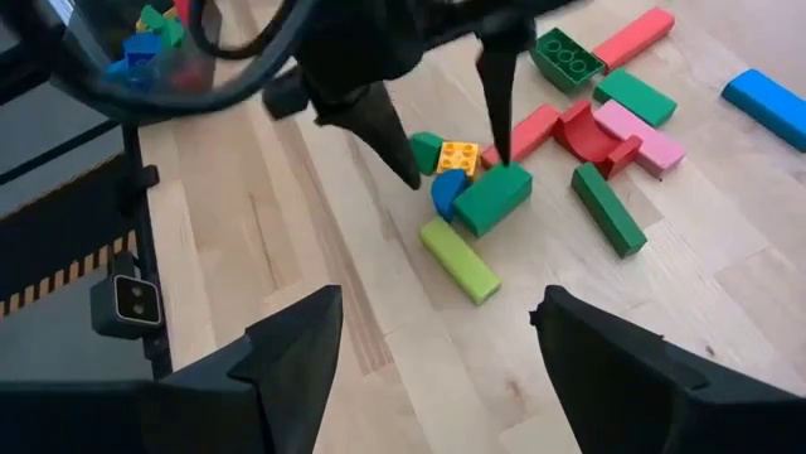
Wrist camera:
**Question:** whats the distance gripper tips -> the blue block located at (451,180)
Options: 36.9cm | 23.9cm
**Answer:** 23.9cm

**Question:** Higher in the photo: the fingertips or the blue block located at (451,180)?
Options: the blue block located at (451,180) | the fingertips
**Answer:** the blue block located at (451,180)

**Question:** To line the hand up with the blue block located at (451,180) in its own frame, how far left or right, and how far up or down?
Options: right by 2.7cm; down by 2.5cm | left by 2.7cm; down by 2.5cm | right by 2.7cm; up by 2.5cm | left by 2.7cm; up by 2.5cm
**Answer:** right by 2.7cm; down by 2.5cm

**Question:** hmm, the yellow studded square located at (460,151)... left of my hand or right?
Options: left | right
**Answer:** right

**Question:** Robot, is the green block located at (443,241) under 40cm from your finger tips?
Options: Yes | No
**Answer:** Yes

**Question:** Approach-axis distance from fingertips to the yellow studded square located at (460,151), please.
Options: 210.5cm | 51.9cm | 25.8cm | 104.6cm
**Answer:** 25.8cm

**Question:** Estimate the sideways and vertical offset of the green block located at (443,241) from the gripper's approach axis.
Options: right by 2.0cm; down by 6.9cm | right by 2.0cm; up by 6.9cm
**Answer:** right by 2.0cm; down by 6.9cm

